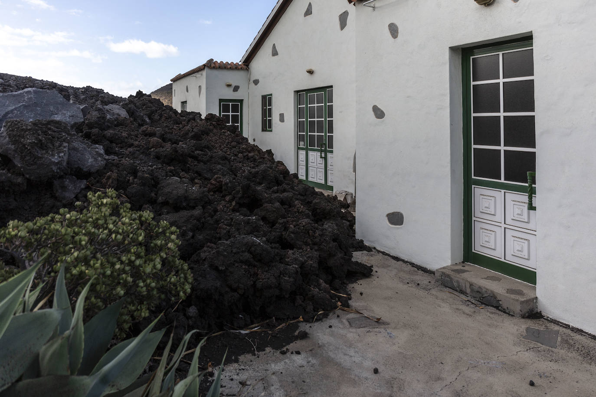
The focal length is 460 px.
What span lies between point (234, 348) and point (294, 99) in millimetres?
7143

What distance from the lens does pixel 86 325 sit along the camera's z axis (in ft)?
5.42

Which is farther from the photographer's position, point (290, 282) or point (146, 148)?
point (146, 148)

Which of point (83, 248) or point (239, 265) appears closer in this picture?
point (83, 248)

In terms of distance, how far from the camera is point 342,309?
13.0 ft

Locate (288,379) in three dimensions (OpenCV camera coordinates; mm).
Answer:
(-61, 1131, 2867)

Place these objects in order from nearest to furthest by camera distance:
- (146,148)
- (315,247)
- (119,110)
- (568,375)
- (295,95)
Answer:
1. (568,375)
2. (315,247)
3. (146,148)
4. (119,110)
5. (295,95)

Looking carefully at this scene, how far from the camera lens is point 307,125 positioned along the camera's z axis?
9.46m

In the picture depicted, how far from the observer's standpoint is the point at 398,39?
5156 mm

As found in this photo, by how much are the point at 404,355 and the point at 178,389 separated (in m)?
2.09

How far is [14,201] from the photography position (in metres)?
3.96

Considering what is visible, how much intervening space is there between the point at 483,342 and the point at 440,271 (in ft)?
4.11

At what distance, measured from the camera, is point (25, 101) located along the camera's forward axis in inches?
209

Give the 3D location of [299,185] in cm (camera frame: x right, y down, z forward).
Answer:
(1, -16, 585)

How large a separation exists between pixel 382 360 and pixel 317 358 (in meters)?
0.44

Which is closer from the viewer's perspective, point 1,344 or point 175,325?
point 1,344

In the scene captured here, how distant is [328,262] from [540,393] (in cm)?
218

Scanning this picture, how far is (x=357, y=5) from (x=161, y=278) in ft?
14.3

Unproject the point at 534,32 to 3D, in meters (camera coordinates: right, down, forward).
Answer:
(1.91, -1.34, 3.70)

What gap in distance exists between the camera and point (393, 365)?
120 inches

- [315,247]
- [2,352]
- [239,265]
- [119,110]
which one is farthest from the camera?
[119,110]

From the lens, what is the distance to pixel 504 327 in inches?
142

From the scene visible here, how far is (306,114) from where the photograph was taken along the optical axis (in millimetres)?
9461
